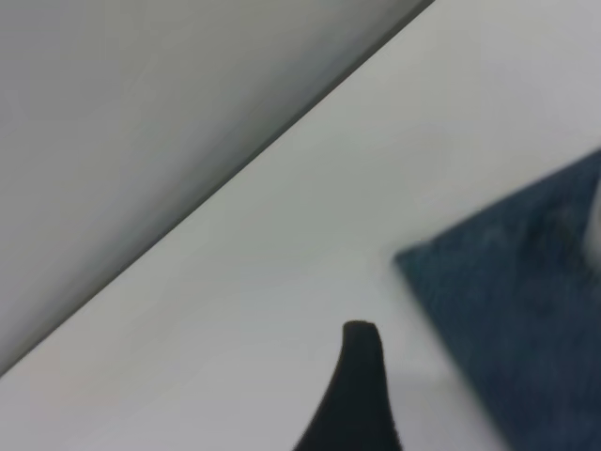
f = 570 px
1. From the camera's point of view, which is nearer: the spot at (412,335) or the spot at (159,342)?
spot at (412,335)
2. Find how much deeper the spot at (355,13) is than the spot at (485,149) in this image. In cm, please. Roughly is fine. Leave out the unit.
10
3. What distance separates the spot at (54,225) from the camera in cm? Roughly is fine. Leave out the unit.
57
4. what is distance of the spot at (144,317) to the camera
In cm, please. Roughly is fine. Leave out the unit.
58
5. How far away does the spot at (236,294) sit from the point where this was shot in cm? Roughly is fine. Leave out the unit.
54
